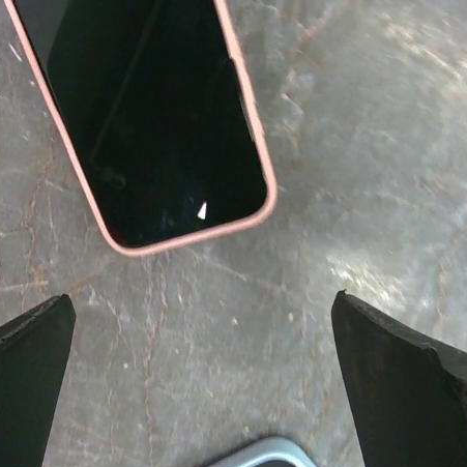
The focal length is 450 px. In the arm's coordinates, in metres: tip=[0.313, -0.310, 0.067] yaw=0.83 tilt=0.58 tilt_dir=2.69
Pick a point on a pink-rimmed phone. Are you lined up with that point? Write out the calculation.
Pink-rimmed phone: at (146, 115)
Spot straight below the gripper: (226, 254)
Error right in the picture ≈ -0.030 m
Error up in the picture ≈ 0.059 m
Picture right, in the arm's axes = (cos(yaw), sin(yaw)) = (cos(0.83), sin(0.83)) = (0.675, 0.738)
Picture up, in the arm's axes = (-sin(yaw), cos(yaw)) = (-0.738, 0.675)
Move = error right × picture right + error up × picture up = -0.030 × (0.675, 0.738) + 0.059 × (-0.738, 0.675) = (-0.064, 0.018) m
Goal = tip + move = (0.313, -0.310) + (-0.064, 0.018) = (0.249, -0.292) m
Distance to move = √((-0.064)² + 0.018²) = 0.066 m
Lined up (within 0.02 m)? 0.066 ≥ 0.02, so no
